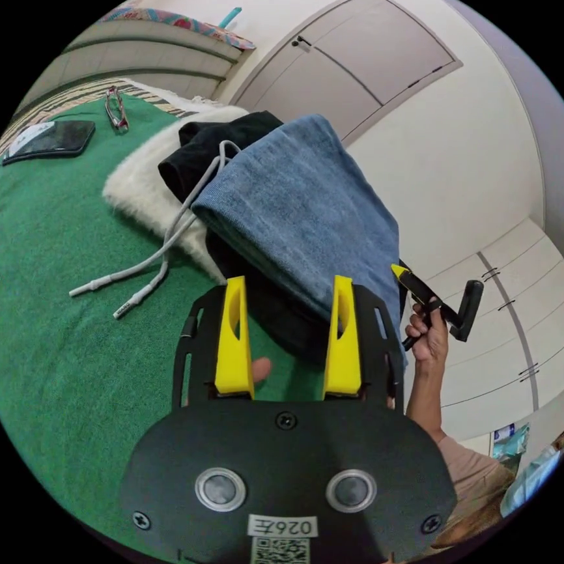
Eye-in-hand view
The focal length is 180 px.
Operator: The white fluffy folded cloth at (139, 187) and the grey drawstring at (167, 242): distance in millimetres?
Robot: 79 millimeters
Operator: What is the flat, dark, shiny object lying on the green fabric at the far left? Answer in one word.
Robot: Phone
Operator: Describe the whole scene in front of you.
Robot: You are looking at a bed or similar surface covered in green fabric, with a pile of folded clothes on it in blue denim, black and fluffy white. A phone and a pair of glasses lie to the left, and a person's hand is holding another gripper with a yellow tip on the right. Behind them are a pale wall, a door and white cabinets with dark handles.
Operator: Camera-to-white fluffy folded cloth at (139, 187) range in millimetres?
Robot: I'd estimate 158 millimeters.
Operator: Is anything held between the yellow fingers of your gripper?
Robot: No, the yellow fingers are open with nothing gripped between them.
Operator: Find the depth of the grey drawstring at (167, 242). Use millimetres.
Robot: The depth is 172 millimeters.
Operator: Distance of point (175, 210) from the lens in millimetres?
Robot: It's roughly 181 millimeters from the lens.
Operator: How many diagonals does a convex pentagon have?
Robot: A convex pentagon has five diagonals.
